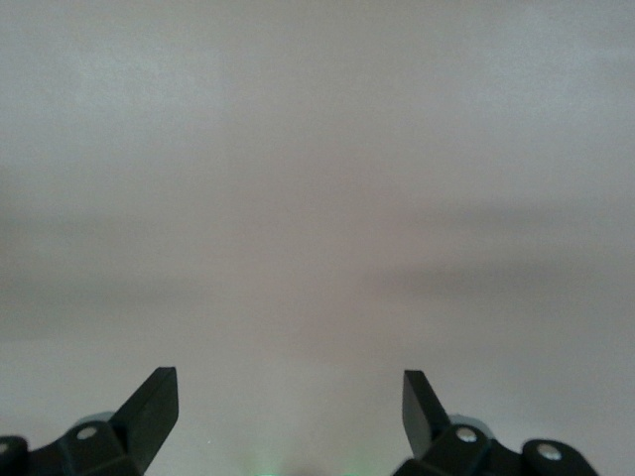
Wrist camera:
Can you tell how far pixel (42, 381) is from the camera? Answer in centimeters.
59 cm
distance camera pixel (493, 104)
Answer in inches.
18 in
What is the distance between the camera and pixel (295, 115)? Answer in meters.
0.48 m
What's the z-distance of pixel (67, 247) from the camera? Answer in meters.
0.53 m
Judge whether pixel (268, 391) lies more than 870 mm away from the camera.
no
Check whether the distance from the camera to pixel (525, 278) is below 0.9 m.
yes
